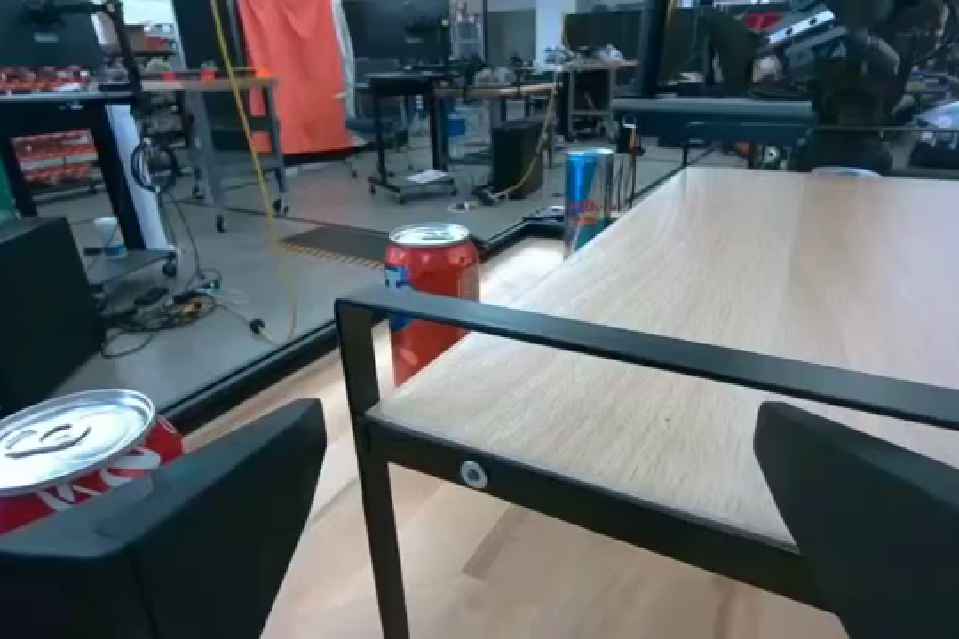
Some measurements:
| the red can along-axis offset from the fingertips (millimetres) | 52 |
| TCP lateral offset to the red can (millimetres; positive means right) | -145 |
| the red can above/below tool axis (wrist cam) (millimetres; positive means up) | -45 |
